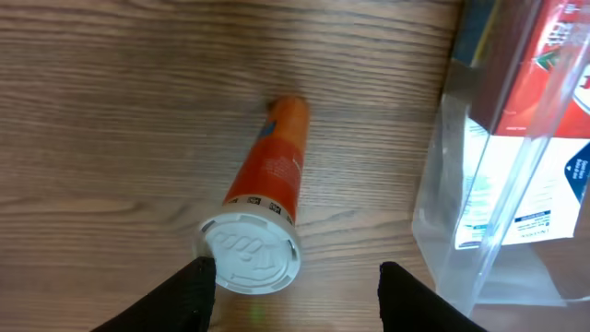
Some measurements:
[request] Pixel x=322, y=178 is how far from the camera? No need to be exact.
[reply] 0.24 metres
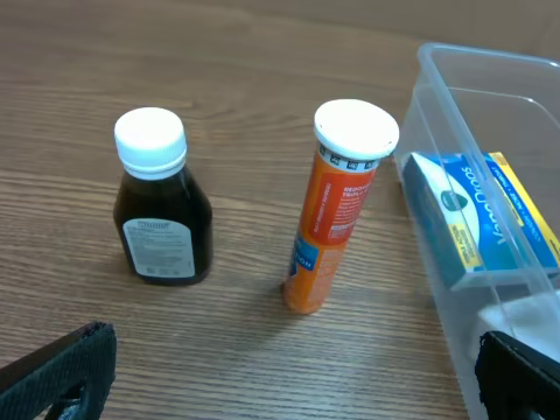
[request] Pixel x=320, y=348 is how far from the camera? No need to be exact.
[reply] 0.22 metres
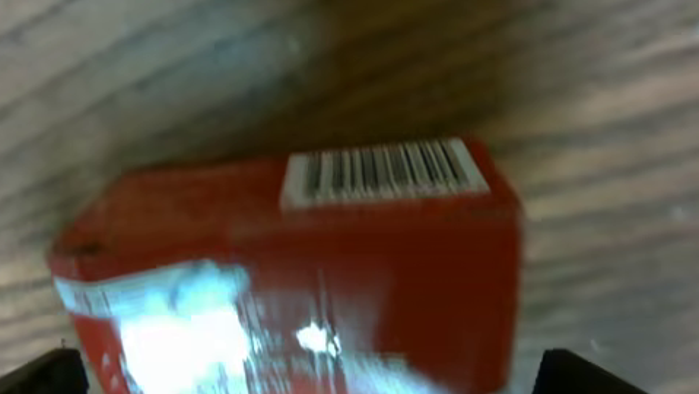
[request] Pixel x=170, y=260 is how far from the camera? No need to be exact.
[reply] 0.07 metres
